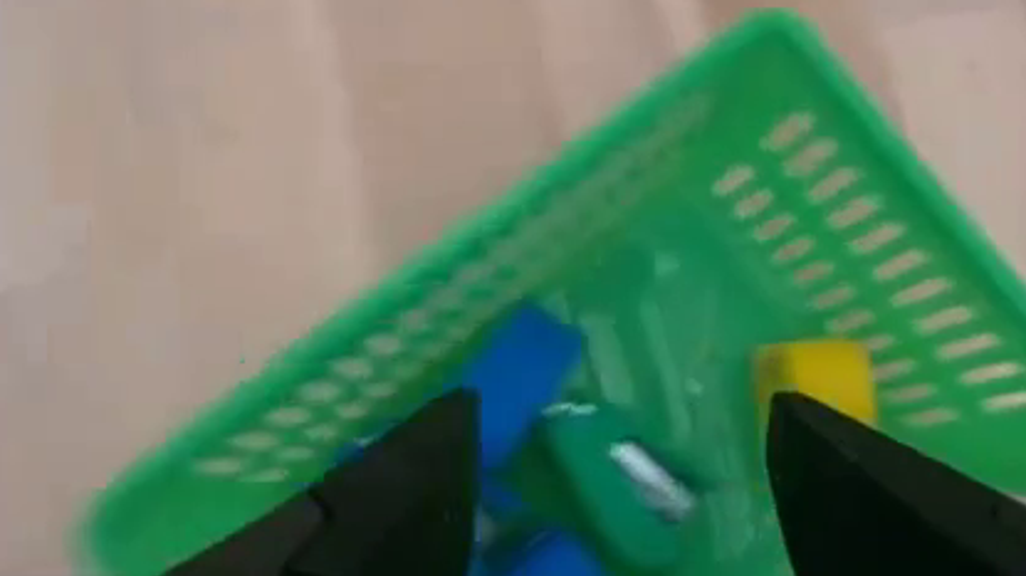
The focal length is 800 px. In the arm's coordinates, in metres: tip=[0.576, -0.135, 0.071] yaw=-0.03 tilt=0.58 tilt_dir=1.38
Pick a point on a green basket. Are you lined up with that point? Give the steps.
Green basket: pixel (740, 223)
Going straight down, the gripper lands at: (580, 445)
Gap right in the image ≈ 0.039 m
Gap up in the image ≈ 0.052 m
Image right, in the arm's axes = (cos(yaw), sin(yaw)) = (cos(-0.03), sin(-0.03)) = (1.000, -0.030)
Image up, in the arm's axes = (-sin(yaw), cos(yaw)) = (0.030, 1.000)
Move = gap right × image right + gap up × image up = 0.039 × (1.000, -0.030) + 0.052 × (0.030, 1.000) = (0.041, 0.051) m
Target = tip + move = (0.576, -0.135) + (0.041, 0.051) = (0.617, -0.084) m
Distance to move = √(0.041² + 0.051²) = 0.065 m
Lined up (within 0.02 m)? 0.065 ≥ 0.02, so no
